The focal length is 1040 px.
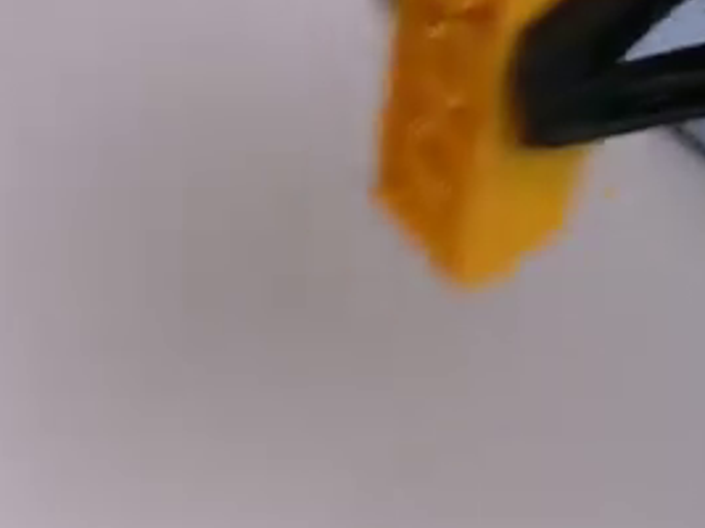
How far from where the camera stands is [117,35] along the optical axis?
316mm

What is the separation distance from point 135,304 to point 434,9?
13.9 cm

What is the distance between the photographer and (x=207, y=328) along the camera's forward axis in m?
0.27

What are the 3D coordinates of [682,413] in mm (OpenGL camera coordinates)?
(105, -48, -352)

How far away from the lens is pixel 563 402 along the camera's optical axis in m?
0.32

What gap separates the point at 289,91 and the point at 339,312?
88 mm

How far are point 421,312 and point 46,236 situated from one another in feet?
0.38

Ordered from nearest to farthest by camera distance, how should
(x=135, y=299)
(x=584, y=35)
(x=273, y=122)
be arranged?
(x=584, y=35), (x=135, y=299), (x=273, y=122)

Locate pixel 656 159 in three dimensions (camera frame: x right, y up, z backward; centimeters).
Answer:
(12.3, 4.3, -44.3)

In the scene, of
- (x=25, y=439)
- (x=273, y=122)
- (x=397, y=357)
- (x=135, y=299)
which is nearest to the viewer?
(x=25, y=439)

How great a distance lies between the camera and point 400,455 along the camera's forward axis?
277mm

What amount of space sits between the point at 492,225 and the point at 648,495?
0.20 meters

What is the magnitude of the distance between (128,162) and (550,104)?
168mm

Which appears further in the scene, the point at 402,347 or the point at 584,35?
the point at 402,347

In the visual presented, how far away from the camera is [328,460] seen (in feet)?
0.86

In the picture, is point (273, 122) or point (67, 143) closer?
point (67, 143)

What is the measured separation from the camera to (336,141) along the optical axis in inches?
13.42

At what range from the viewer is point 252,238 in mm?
294

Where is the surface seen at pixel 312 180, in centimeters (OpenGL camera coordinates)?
(-1.3, 2.6, -32.3)

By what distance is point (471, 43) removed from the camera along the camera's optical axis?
14.2 cm

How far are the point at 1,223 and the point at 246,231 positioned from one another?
2.86 inches

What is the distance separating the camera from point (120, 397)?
0.789 ft
